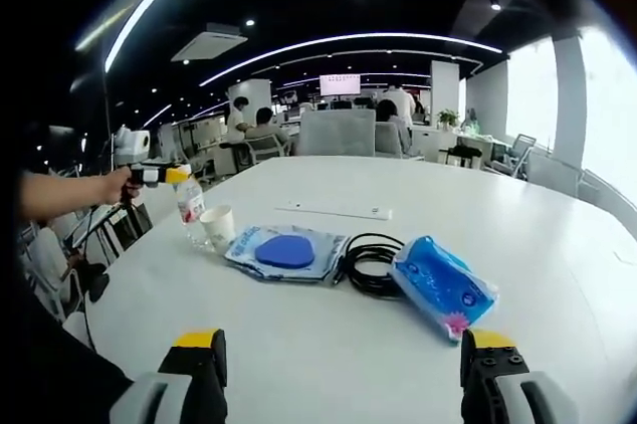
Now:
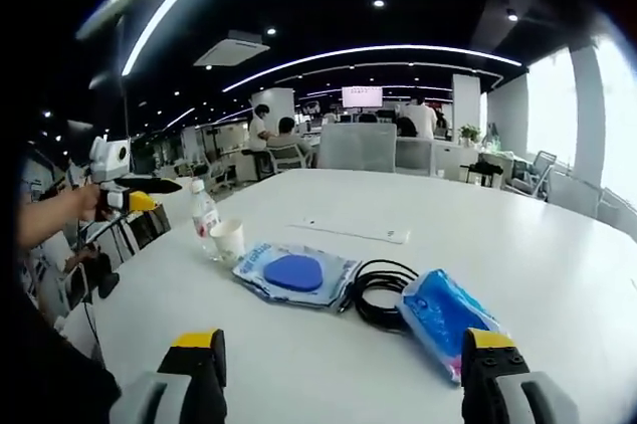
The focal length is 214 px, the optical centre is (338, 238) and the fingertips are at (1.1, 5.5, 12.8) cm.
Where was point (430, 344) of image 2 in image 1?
[425, 305]
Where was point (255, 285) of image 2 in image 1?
[248, 267]
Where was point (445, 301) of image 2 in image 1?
[435, 265]
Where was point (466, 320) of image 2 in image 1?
[456, 280]
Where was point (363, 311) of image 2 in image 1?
[356, 282]
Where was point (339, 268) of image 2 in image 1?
[329, 244]
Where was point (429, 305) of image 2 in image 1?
[420, 270]
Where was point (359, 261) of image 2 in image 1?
[348, 236]
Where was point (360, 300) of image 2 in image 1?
[353, 271]
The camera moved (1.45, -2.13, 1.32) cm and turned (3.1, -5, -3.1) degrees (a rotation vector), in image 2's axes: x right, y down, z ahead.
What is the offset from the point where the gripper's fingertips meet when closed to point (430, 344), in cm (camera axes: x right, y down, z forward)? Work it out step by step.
Same point in image 1: (425, 305)
Lens distortion: too large to triangulate
Depth ≈ 21.3 cm
Right of the camera ≈ 10.8 cm
Down from the camera ≈ 12.5 cm
Offset = (right, down, depth) − fingertips = (10.8, 12.5, 21.3) − (1.1, 5.5, 12.8) = (9.7, 7.0, 8.5) cm
Between the fingers? no
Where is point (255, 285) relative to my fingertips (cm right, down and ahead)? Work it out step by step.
Same point in image 1: (248, 267)
Lens distortion: too large to triangulate
Depth ≈ 34.2 cm
Right of the camera ≈ -14.3 cm
Down from the camera ≈ 8.2 cm
Offset = (right, down, depth) − fingertips = (-14.3, 8.2, 34.2) − (1.1, 5.5, 12.8) = (-15.4, 2.7, 21.4) cm
Between the fingers? no
